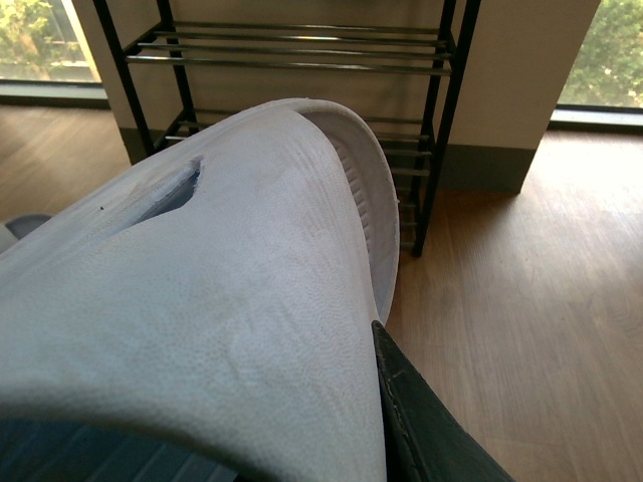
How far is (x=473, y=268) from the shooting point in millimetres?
735

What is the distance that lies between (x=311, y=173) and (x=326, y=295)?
0.027 m

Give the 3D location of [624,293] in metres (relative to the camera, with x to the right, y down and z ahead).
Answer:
(0.531, 0.084, 0.694)

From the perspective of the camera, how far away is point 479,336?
63.4cm

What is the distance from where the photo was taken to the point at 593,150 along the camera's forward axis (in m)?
1.031

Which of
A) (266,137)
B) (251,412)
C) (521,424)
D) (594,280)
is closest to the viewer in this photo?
(251,412)

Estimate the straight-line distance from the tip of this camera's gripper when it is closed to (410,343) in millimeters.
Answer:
556

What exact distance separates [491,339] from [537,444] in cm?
15.7

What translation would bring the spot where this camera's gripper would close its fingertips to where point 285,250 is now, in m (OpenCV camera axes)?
(-0.014, -0.022, -0.035)

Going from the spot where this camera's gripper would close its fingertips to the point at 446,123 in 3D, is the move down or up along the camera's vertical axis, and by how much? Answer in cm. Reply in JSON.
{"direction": "up", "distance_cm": 20.8}

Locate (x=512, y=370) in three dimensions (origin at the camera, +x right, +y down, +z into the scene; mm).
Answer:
(286, 186, 595)

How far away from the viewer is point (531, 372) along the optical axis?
59.2cm

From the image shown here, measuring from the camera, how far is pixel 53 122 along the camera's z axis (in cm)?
116.6

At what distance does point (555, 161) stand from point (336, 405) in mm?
1123

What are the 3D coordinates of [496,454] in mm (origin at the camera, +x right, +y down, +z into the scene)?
(225, 268, 510)

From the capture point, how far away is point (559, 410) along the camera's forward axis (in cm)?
55.2

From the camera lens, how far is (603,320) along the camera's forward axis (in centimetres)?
65.4

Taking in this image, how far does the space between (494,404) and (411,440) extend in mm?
581

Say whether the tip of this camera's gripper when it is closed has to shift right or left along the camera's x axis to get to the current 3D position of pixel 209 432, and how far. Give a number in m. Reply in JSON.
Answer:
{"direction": "left", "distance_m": 0.025}

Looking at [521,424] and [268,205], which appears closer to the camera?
[268,205]

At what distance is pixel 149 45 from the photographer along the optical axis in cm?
63.7

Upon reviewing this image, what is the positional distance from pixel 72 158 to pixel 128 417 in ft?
3.837

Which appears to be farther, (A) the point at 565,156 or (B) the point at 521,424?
(A) the point at 565,156

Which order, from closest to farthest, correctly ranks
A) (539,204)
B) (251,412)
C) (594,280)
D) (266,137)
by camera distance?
1. (251,412)
2. (266,137)
3. (594,280)
4. (539,204)

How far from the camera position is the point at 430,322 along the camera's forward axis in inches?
25.64

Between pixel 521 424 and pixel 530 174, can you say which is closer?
pixel 521 424

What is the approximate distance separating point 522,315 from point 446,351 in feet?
0.515
